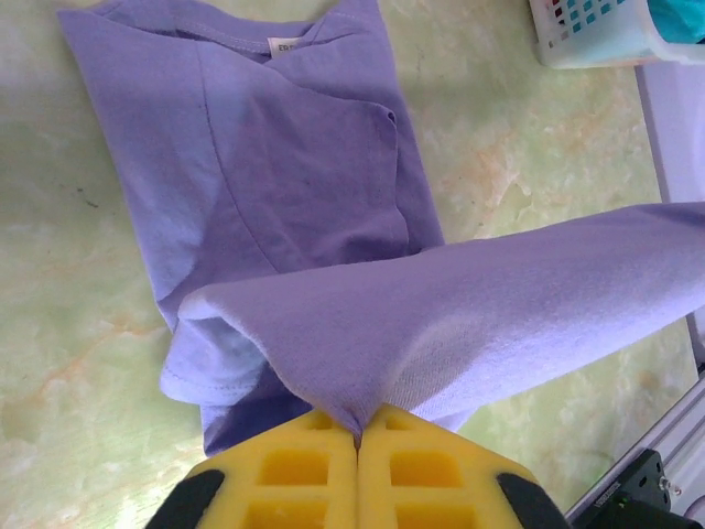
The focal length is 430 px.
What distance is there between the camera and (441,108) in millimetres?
341

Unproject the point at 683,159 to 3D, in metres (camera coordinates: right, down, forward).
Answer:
(0.431, -0.137, 0.558)

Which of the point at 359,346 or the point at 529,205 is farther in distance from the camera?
the point at 529,205

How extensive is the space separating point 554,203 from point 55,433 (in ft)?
1.364

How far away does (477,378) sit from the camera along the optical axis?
0.329ft

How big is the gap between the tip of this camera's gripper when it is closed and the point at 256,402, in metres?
0.118

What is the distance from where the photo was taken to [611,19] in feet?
1.117

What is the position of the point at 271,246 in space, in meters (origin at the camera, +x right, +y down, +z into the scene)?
(-0.044, -0.010, 0.238)

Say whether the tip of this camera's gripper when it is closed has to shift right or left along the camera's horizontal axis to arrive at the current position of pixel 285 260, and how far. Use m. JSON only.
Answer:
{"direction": "left", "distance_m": 0.038}

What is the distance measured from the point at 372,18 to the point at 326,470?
0.983 ft

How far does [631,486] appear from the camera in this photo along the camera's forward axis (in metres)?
0.429

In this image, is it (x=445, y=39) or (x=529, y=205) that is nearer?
(x=445, y=39)

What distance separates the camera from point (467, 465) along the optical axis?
2.57 inches

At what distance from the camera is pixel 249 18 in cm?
26.1

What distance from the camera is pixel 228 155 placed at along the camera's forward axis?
0.230 m

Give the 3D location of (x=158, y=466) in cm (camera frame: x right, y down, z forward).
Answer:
(-9.7, 10.1, 21.4)

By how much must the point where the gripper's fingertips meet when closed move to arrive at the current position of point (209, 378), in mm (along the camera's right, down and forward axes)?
(-65, 22, 99)

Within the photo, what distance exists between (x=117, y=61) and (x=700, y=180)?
2.157 feet

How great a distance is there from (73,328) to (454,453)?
0.196 m

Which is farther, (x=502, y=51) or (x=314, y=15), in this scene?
(x=502, y=51)

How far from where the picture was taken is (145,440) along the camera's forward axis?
0.212m

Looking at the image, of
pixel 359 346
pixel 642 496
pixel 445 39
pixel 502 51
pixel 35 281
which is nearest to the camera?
pixel 359 346

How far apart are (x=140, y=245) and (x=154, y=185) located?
0.099 ft

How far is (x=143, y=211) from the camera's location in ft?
0.689

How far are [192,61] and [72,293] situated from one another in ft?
0.422

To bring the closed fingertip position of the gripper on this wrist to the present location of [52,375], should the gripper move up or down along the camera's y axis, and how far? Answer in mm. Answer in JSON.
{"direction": "down", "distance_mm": 21}

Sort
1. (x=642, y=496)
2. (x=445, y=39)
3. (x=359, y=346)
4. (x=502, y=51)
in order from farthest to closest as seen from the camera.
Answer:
(x=642, y=496) → (x=502, y=51) → (x=445, y=39) → (x=359, y=346)
